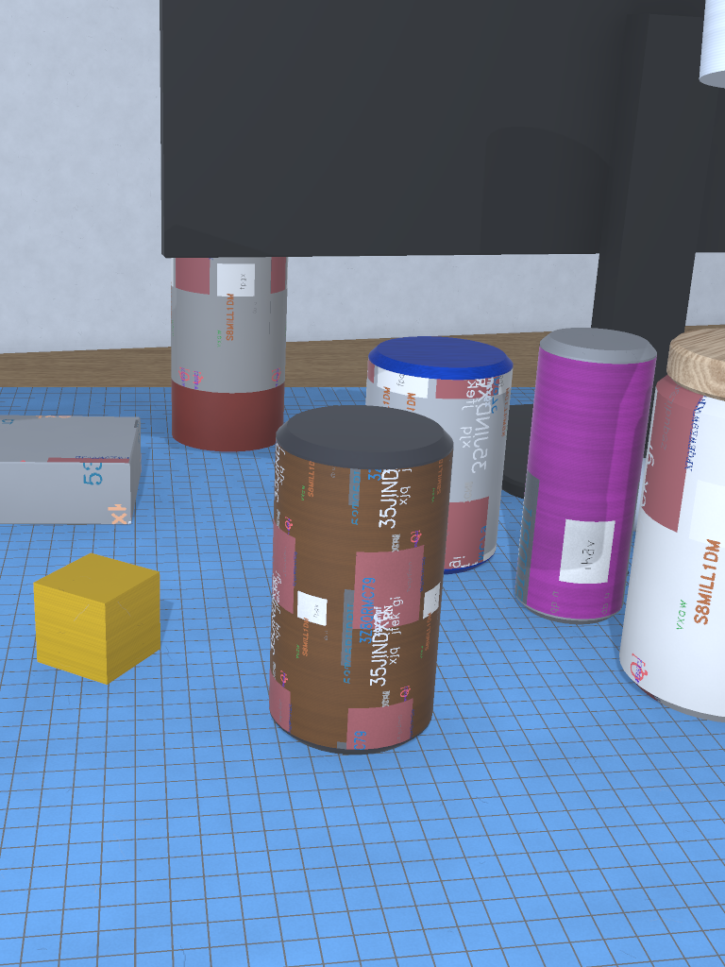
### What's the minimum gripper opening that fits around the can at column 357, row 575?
6.4 centimetres

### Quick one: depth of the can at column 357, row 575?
43.0 centimetres

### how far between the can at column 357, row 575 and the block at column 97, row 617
12.5 centimetres

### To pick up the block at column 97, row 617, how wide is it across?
5.2 centimetres

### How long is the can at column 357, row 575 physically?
13.3 centimetres

